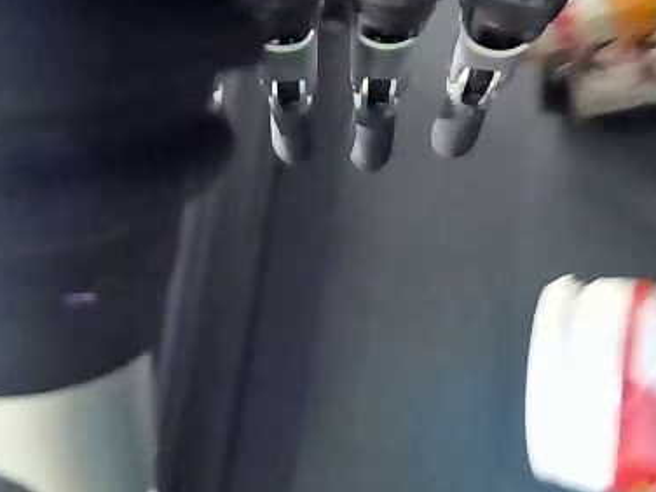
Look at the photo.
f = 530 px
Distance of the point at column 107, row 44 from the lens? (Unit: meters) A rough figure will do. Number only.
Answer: 0.05
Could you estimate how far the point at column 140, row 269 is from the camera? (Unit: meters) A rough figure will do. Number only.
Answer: 0.07
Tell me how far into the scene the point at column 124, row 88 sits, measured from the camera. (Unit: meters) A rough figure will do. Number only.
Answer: 0.05
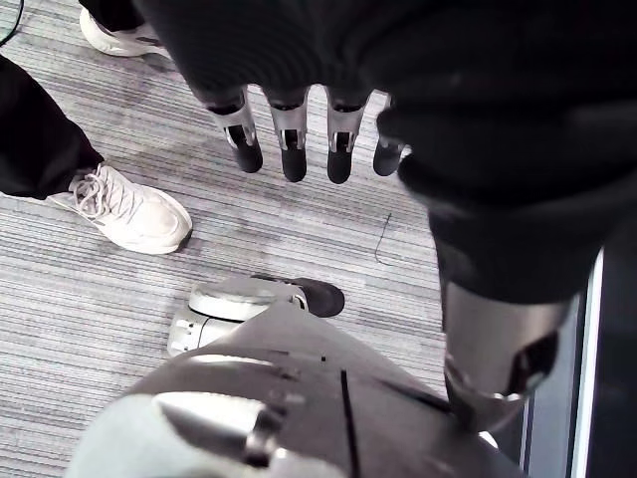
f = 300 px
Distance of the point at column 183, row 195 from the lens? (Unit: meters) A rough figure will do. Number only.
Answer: 0.55
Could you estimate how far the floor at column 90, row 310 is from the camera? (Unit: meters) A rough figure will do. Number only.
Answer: 0.50
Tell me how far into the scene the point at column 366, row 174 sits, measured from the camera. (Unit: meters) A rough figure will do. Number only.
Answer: 0.61
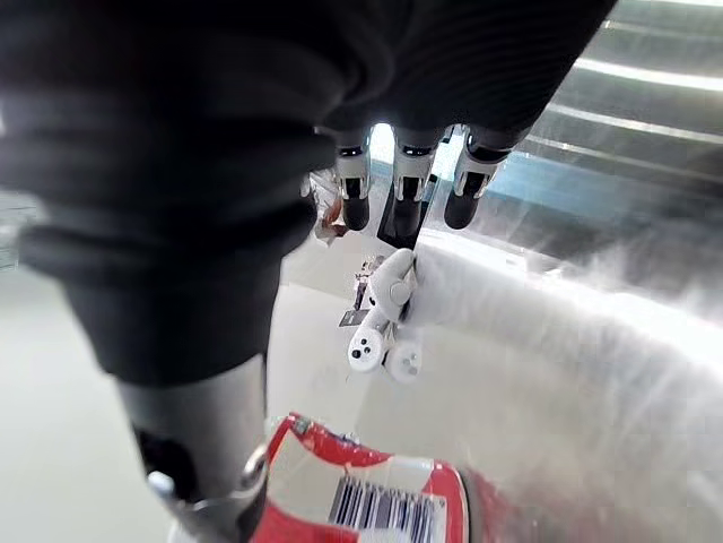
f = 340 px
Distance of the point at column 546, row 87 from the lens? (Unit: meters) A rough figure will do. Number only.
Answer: 0.08
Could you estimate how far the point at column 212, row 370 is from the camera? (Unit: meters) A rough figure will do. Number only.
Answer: 0.06
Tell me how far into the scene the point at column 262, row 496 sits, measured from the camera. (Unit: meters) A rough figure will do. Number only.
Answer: 0.08
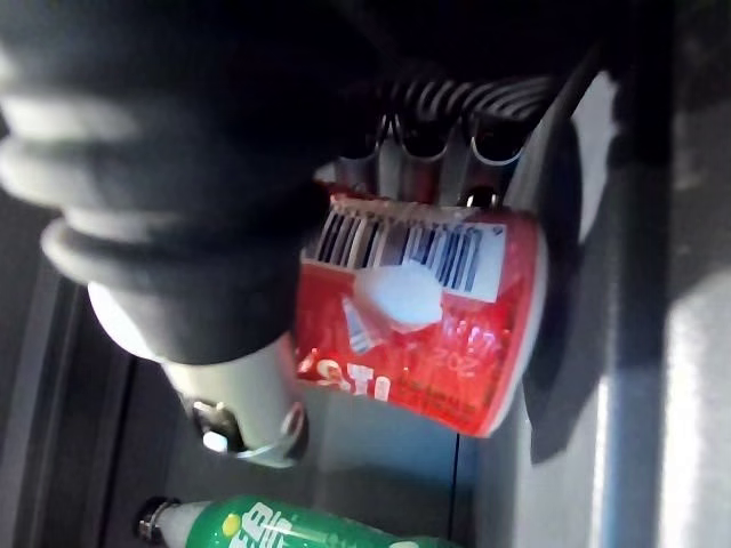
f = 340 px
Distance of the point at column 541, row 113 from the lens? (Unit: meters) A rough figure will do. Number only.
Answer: 0.09
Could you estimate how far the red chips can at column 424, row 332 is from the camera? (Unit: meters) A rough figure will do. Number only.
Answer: 0.09
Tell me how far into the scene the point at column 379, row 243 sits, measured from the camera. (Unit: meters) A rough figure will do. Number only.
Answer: 0.09
